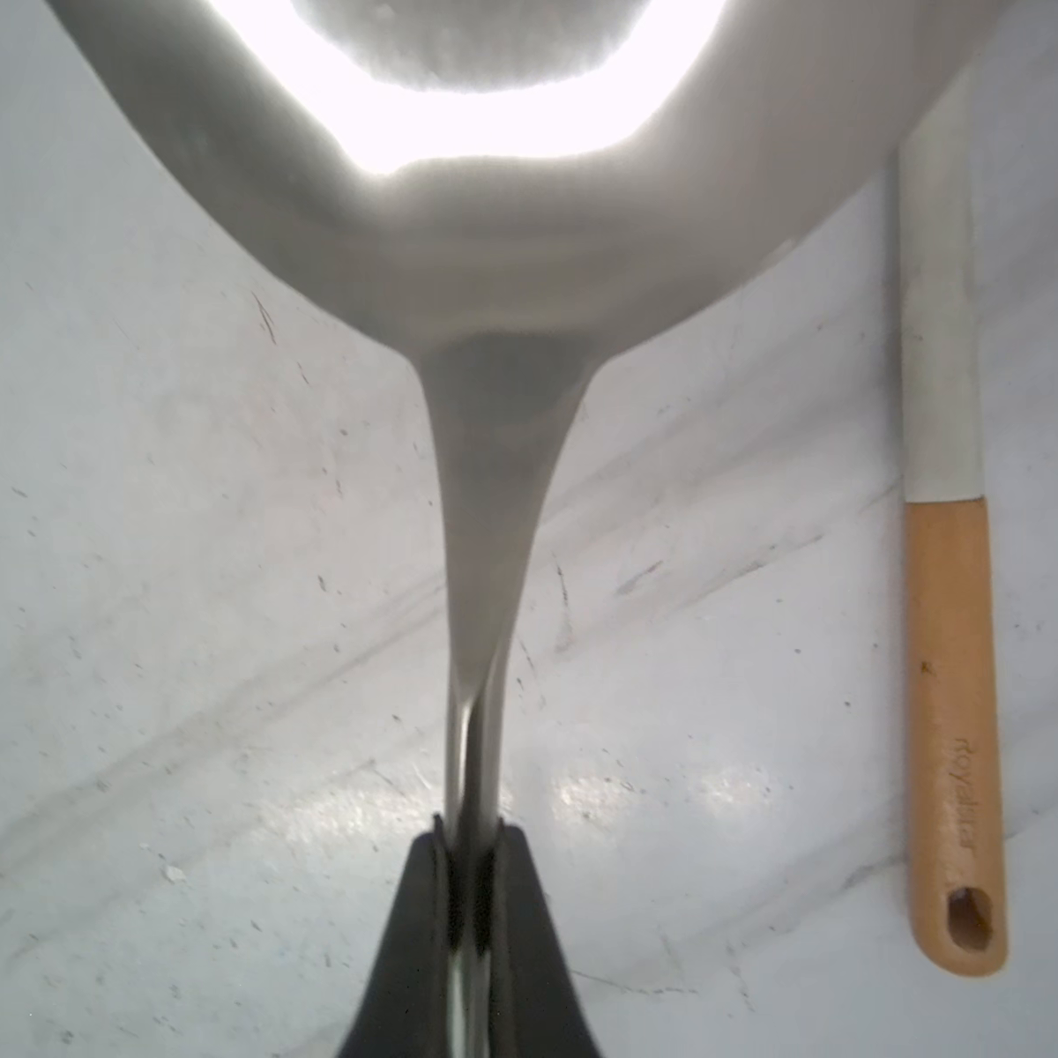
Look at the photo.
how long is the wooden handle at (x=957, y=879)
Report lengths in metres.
0.119 m.
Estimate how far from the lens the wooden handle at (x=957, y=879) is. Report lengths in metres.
0.157 m.
